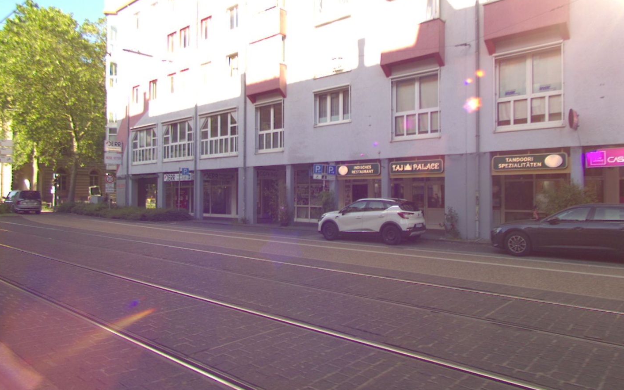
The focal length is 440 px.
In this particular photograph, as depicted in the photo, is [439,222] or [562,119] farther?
[439,222]

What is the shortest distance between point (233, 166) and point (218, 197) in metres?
17.8

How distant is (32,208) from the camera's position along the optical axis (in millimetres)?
34649

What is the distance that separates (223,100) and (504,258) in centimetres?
1804

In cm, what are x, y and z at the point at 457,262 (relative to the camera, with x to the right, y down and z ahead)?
(368, 167, 1131)

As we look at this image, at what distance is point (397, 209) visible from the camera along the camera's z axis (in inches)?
606

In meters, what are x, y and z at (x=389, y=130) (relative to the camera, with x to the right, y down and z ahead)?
(3.18, -2.59, 18.18)

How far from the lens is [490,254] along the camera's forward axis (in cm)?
1351

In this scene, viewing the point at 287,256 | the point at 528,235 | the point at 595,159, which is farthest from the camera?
the point at 595,159

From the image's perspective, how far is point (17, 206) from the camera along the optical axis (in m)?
34.4

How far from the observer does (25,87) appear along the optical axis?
35829 millimetres

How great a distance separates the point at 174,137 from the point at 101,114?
15.0 metres

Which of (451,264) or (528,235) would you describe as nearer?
(451,264)

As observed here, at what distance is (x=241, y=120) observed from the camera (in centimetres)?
2445

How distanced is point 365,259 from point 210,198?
87.4 ft

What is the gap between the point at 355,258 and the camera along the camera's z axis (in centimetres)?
1155

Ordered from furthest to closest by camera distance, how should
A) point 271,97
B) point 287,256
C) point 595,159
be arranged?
point 271,97
point 595,159
point 287,256

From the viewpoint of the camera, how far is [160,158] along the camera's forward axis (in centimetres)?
3000

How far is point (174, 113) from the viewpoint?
28.9m

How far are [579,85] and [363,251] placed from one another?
842cm

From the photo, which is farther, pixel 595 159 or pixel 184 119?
pixel 184 119

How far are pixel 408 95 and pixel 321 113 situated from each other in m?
4.79

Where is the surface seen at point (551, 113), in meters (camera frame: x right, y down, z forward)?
(7.86, -2.59, 14.52)
